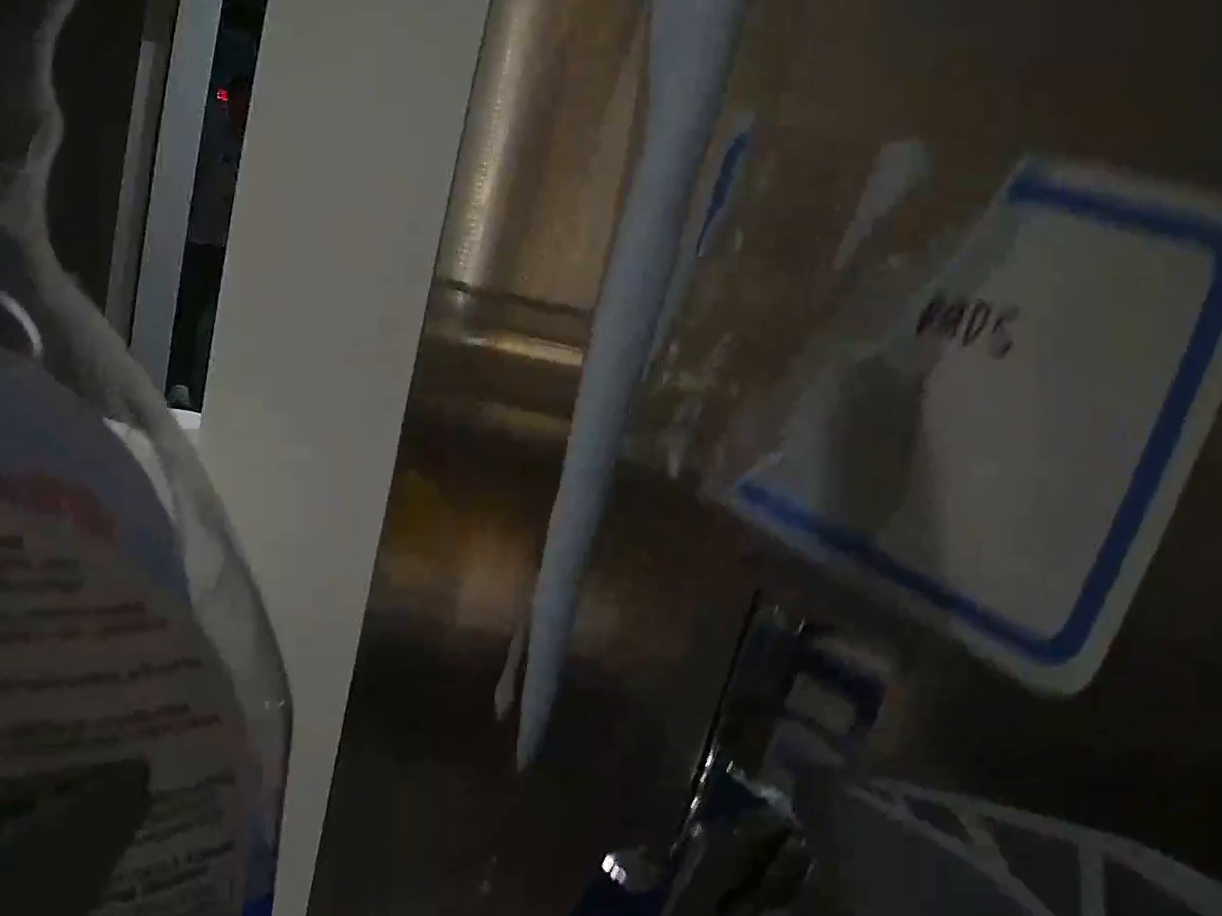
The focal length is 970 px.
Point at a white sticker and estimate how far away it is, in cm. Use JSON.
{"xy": [989, 459], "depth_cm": 11.7}
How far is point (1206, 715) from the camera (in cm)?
9.5
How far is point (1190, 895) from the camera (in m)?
0.069
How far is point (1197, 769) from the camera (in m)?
0.096
